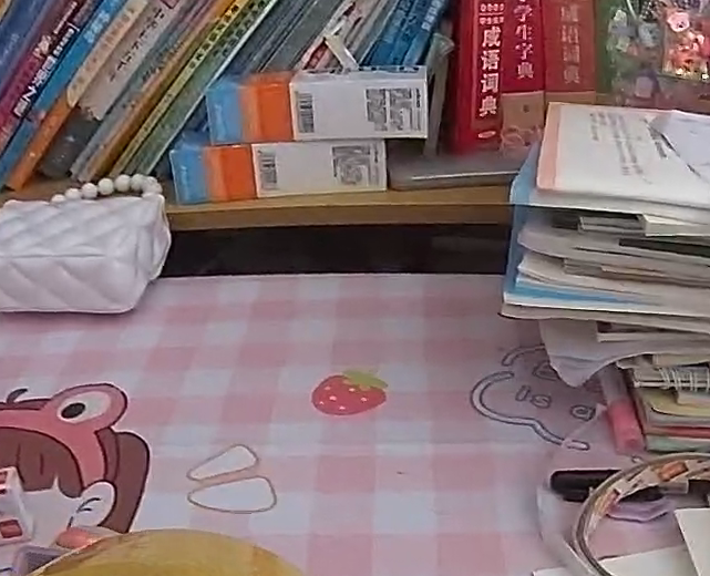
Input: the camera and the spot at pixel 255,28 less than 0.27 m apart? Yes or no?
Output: no
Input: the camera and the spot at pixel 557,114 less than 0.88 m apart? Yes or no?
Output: yes
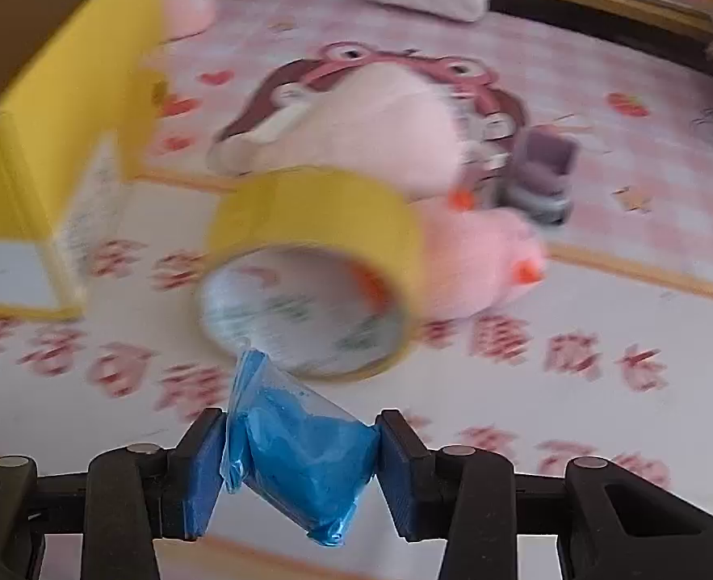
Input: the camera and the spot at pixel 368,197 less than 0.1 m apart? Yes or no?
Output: no
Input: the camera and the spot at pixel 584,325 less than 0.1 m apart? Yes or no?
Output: no
